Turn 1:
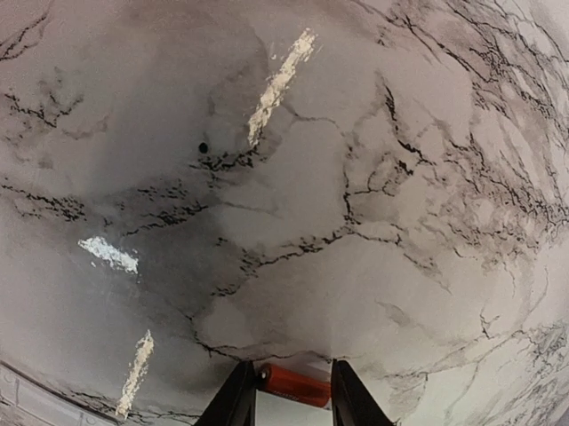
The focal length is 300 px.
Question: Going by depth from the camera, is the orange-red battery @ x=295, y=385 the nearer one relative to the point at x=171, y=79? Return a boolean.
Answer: False

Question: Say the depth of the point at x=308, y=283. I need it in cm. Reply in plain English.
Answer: The camera is separated from the point at x=308, y=283 by 9.2 centimetres.

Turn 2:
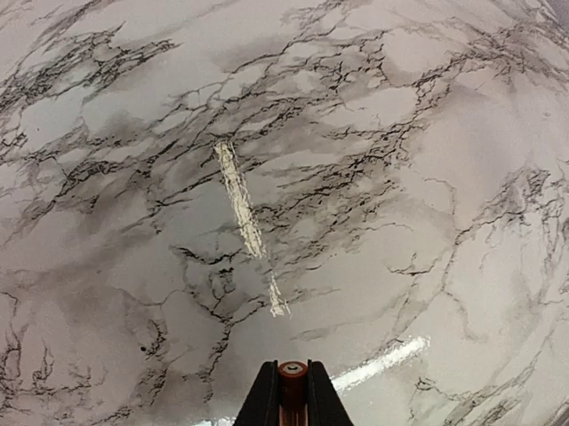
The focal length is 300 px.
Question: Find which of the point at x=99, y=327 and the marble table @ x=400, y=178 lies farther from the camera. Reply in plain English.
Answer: Of the point at x=99, y=327 and the marble table @ x=400, y=178, the camera is farther from the marble table @ x=400, y=178.

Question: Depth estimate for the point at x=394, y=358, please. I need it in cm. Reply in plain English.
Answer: The camera sees the point at x=394, y=358 at a depth of 14.8 centimetres.

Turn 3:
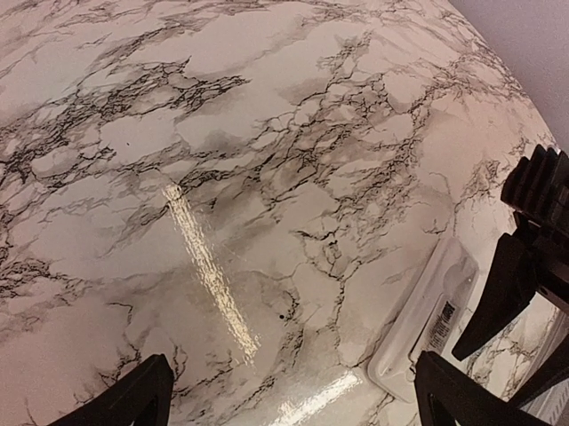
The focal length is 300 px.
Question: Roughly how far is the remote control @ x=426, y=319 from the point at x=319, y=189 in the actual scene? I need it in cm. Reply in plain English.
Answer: The remote control @ x=426, y=319 and the point at x=319, y=189 are 12.0 centimetres apart.

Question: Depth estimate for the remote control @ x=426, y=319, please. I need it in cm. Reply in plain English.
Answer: The estimated depth of the remote control @ x=426, y=319 from the camera is 18.3 centimetres.

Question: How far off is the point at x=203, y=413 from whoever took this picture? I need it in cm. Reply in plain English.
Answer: The camera is separated from the point at x=203, y=413 by 14.6 centimetres.

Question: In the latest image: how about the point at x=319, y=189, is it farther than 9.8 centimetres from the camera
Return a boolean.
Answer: True

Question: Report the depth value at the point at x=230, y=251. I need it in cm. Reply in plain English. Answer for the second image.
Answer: The range from the camera to the point at x=230, y=251 is 14.8 centimetres.

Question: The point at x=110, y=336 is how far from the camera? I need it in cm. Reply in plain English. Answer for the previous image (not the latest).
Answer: The photo places the point at x=110, y=336 at a depth of 13.1 centimetres.

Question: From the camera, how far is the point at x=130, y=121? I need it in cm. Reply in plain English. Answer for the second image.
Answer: From the lens, the point at x=130, y=121 is about 15.4 centimetres away.

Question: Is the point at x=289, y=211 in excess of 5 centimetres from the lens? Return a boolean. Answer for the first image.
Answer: True

